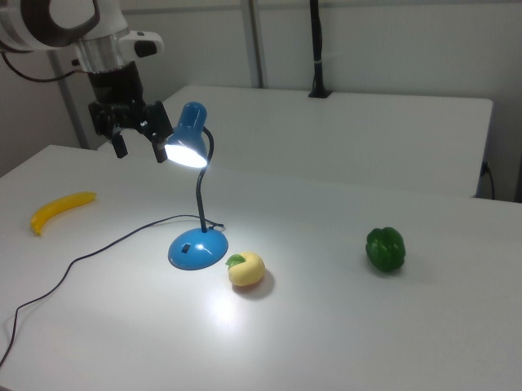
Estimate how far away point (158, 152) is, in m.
0.822
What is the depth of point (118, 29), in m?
0.738
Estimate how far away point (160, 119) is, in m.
0.785
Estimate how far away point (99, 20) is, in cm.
70.1
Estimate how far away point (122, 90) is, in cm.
76.2
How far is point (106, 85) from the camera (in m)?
0.754
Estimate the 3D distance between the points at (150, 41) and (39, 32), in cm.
16.8
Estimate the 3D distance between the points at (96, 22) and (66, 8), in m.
0.063
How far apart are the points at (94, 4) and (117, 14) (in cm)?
5.9
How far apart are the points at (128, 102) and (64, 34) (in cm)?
16.1
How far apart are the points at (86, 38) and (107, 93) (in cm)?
8.3
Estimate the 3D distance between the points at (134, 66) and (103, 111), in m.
0.108
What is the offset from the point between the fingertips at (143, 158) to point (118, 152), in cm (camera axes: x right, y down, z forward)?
-4.5, -1.1, 0.8
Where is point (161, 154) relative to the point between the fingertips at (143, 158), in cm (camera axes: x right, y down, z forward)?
4.0, -0.4, -3.9
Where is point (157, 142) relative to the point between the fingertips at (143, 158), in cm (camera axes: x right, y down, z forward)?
3.6, -2.3, -5.4
